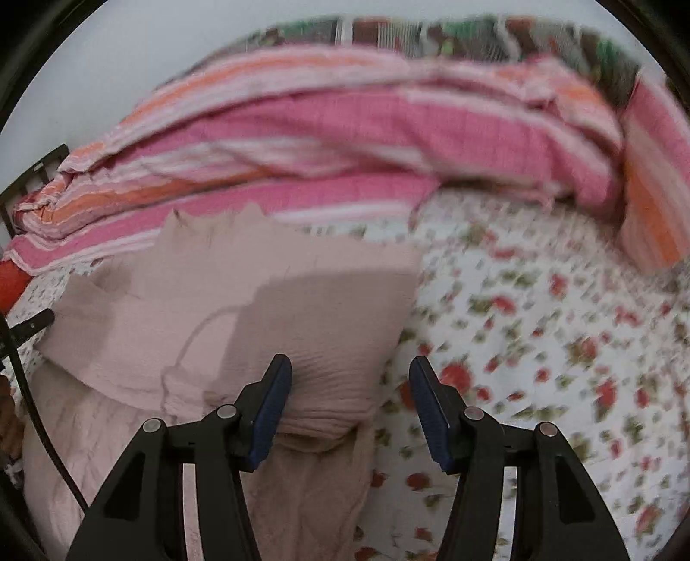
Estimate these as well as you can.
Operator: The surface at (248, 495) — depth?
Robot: 0.088 metres
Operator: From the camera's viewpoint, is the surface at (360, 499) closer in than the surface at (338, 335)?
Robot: yes
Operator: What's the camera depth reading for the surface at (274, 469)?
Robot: 0.098 metres
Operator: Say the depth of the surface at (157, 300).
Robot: 0.197 metres
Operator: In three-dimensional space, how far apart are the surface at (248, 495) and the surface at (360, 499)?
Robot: 0.050 metres
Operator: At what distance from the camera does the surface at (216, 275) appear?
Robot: 0.207 metres
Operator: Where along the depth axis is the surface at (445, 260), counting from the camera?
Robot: 0.211 metres
